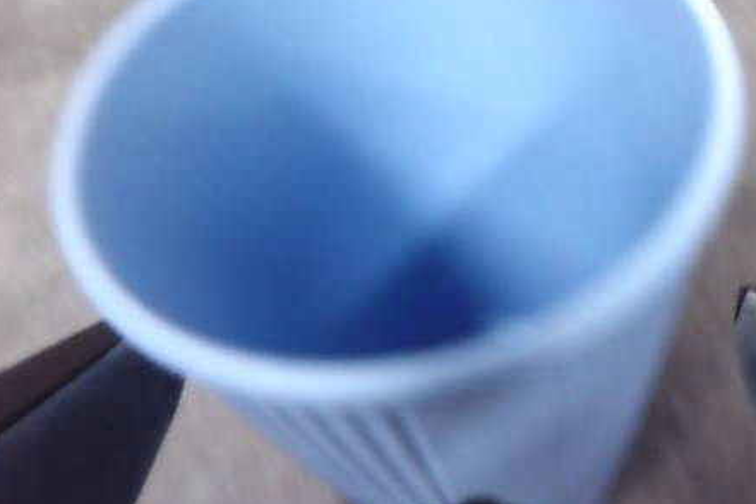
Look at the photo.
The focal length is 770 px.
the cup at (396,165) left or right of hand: left
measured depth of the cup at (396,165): 143 mm
